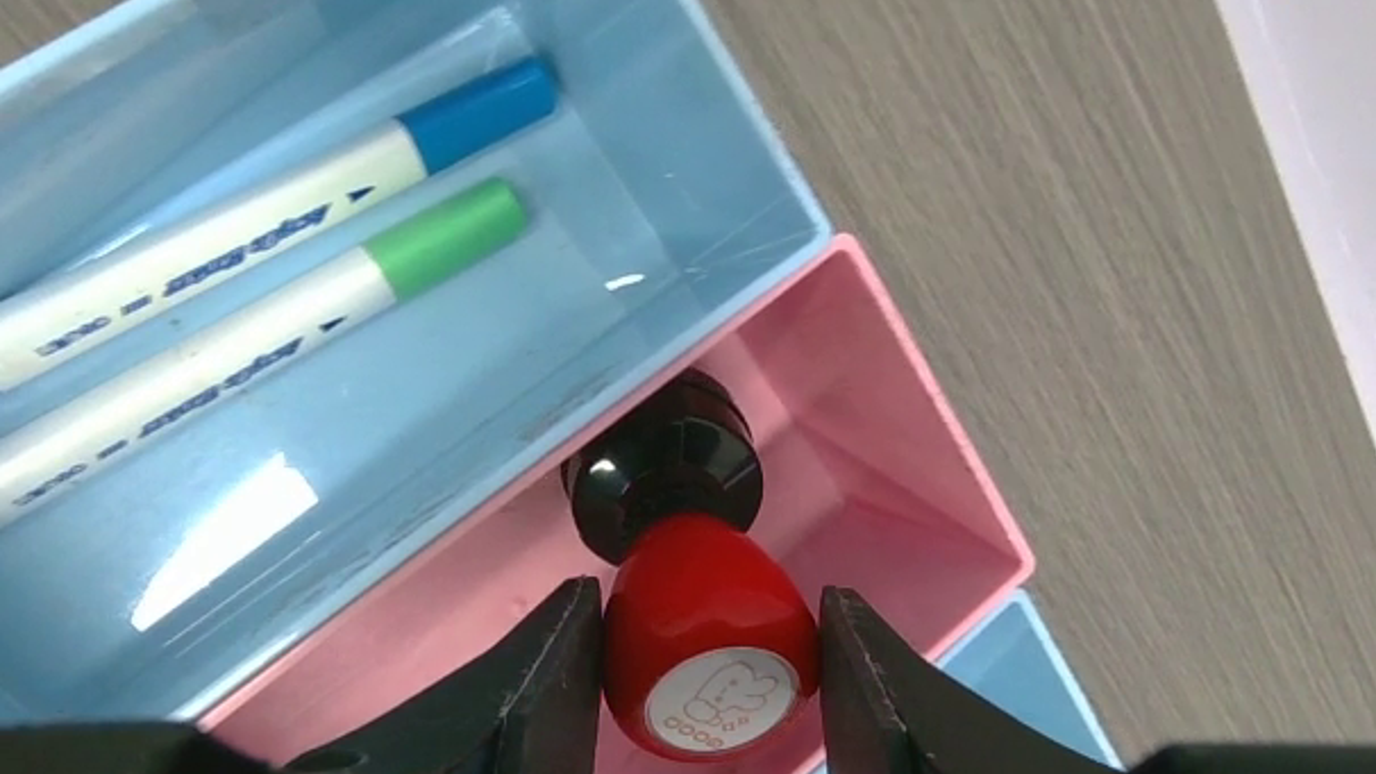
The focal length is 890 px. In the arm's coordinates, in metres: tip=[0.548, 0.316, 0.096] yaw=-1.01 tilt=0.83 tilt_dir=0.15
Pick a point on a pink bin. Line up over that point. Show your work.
Pink bin: pixel (886, 507)
Spot straight below the gripper: (713, 601)
Offset right in the image ≈ 0.058 m
Offset up in the image ≈ 0.008 m
Image right, in the arm's axes = (cos(yaw), sin(yaw)) = (cos(-1.01), sin(-1.01)) = (0.532, -0.847)
Image up, in the arm's axes = (-sin(yaw), cos(yaw)) = (0.847, 0.532)
Move = offset right · image right + offset up · image up = 0.058 · (0.532, -0.847) + 0.008 · (0.847, 0.532) = (0.038, -0.045) m
Goal = tip + move = (0.548, 0.316) + (0.038, -0.045) = (0.586, 0.271) m
Length of the move = √(0.038² + (-0.045)²) = 0.059 m
Lined up before moving (within 0.02 m)? 0.059 ≥ 0.02, so no
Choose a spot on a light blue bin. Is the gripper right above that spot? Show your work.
Light blue bin: pixel (205, 552)
Spot straight below the gripper: (713, 601)
Offset right in the image ≈ -0.083 m
Offset up in the image ≈ 0.001 m
Image right, in the arm's axes = (cos(yaw), sin(yaw)) = (cos(-1.01), sin(-1.01)) = (0.532, -0.847)
Image up, in the arm's axes = (-sin(yaw), cos(yaw)) = (0.847, 0.532)
Move = offset right · image right + offset up · image up = -0.083 · (0.532, -0.847) + 0.001 · (0.847, 0.532) = (-0.043, 0.071) m
Goal = tip + move = (0.548, 0.316) + (-0.043, 0.071) = (0.505, 0.387) m
Length of the move = √((-0.043)² + 0.071²) = 0.083 m
Lined up (within 0.02 m)? 0.083 ≥ 0.02, so no
